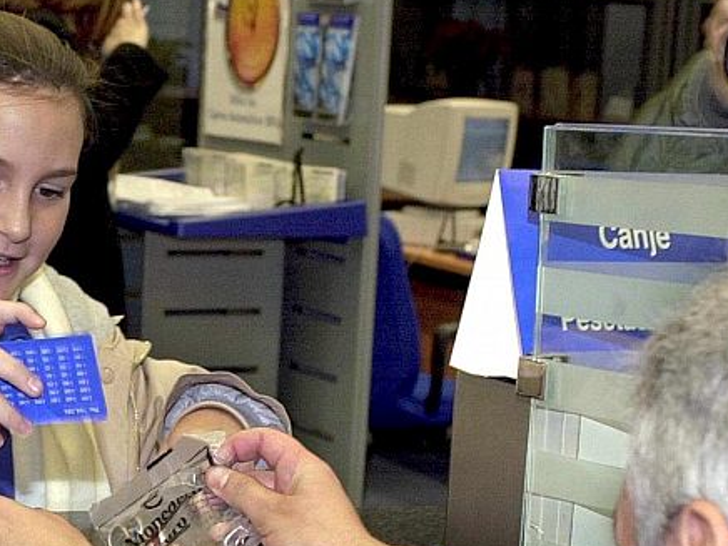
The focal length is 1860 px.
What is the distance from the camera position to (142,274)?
16.0 ft

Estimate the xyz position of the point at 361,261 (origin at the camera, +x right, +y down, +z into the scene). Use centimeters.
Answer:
(-1, -3, 480)

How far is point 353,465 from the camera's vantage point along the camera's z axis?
16.0 feet

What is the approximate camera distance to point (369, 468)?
5.70 m

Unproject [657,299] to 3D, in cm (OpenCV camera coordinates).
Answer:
(22, 2, 142)

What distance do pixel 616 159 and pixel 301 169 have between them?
3.47 m

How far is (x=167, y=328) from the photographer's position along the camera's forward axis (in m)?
4.85

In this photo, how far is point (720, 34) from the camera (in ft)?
6.70

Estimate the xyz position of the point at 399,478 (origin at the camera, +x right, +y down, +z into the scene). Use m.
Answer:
(0.11, 0.62, 5.58)

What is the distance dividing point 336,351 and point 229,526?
351cm

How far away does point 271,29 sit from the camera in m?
5.14

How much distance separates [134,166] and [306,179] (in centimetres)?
190

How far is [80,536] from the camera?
129cm

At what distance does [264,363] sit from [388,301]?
0.39m

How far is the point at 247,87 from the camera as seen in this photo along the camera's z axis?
527cm

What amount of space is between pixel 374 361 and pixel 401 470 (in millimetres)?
915

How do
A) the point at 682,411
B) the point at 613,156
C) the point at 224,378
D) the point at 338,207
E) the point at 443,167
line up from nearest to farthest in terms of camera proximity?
the point at 682,411
the point at 613,156
the point at 224,378
the point at 338,207
the point at 443,167

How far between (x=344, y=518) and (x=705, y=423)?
0.57 m

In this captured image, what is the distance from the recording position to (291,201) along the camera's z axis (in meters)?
4.91

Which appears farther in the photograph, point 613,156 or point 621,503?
point 613,156

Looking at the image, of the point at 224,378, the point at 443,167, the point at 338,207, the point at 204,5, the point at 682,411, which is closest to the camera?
the point at 682,411

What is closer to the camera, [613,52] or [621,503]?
[621,503]
